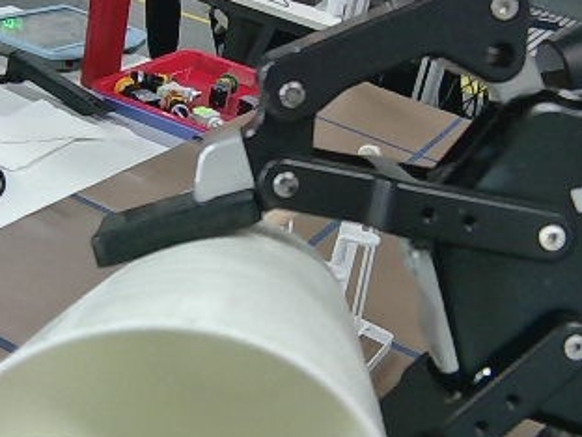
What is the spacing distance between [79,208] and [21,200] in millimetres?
178

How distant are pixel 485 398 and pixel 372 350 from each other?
60.7cm

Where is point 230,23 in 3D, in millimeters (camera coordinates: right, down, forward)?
(-163, -525, 2296)

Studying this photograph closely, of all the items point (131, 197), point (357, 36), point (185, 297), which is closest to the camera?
point (185, 297)

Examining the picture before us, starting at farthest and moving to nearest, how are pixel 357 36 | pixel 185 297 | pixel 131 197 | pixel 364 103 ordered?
pixel 364 103, pixel 131 197, pixel 357 36, pixel 185 297

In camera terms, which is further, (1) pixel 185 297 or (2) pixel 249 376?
(2) pixel 249 376

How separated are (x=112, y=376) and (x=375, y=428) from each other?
64mm

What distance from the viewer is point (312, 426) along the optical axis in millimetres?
179

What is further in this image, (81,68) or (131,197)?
(81,68)

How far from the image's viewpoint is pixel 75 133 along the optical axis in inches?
49.07

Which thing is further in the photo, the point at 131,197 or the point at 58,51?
the point at 58,51

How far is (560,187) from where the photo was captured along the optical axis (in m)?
0.188

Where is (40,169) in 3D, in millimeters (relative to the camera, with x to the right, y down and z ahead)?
(-330, -65, 1129)

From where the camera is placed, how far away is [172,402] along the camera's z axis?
0.183 metres

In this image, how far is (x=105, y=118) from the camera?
130.9 centimetres

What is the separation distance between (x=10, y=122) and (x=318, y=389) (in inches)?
44.98

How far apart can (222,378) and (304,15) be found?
2008mm

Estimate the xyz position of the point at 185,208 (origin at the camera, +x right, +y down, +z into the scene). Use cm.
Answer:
(-2.3, -0.2, 18.5)

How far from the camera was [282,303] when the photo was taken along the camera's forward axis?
155 mm

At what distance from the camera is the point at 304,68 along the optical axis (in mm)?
179

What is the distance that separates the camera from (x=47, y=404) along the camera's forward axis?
170 mm

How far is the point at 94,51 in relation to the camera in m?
1.387

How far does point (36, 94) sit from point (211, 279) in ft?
4.137
